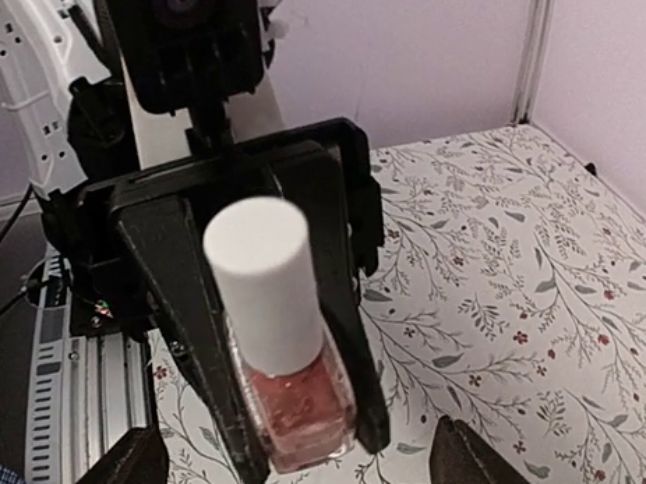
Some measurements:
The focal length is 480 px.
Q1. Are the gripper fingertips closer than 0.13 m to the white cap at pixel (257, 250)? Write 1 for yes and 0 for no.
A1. 1

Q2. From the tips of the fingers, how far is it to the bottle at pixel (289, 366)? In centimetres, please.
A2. 2.7

